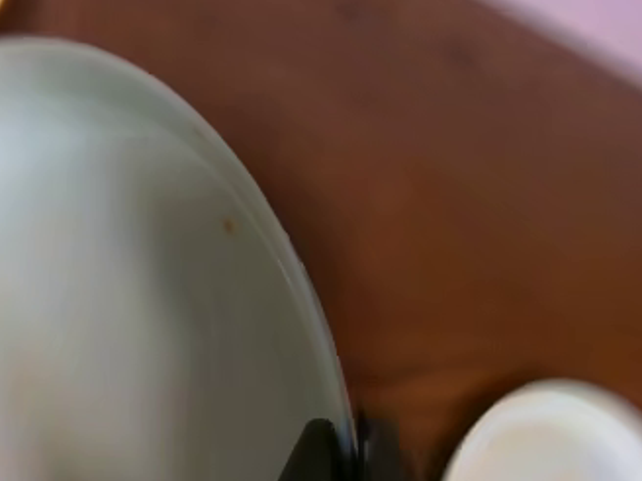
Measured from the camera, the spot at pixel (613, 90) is 54.3 cm away.
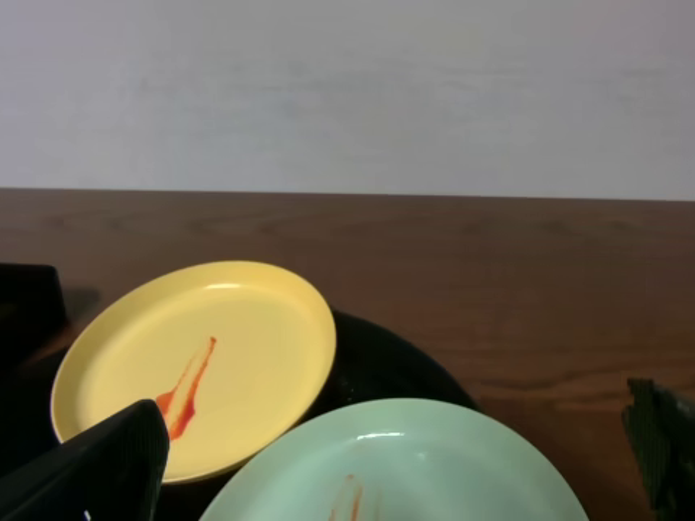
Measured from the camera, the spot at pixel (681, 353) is 33.2 cm away.
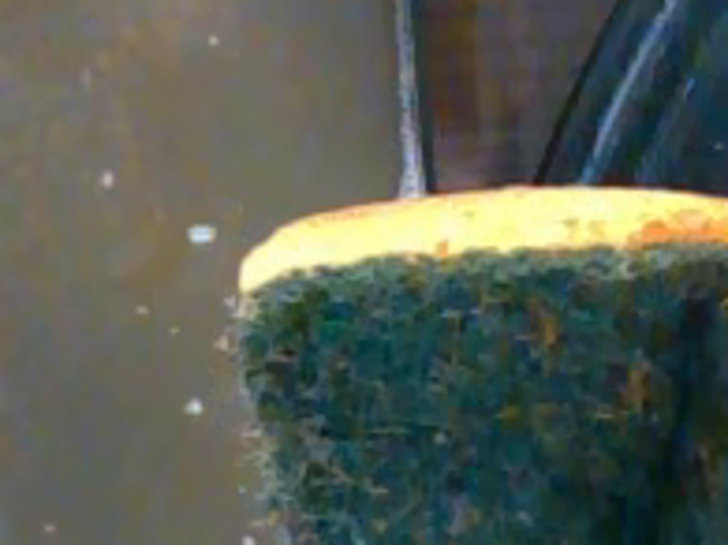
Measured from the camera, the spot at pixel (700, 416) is 7.3 cm away.
